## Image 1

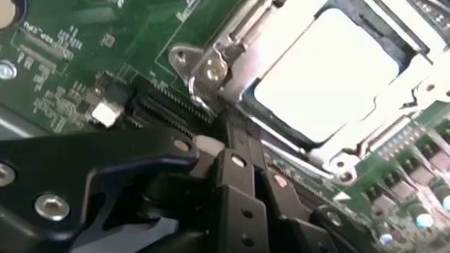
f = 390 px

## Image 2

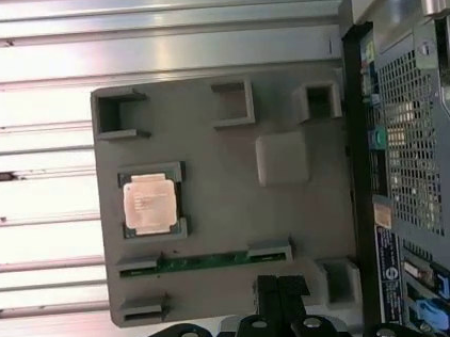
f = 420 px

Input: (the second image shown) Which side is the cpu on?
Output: left
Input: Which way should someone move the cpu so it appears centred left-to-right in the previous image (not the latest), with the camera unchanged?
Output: left
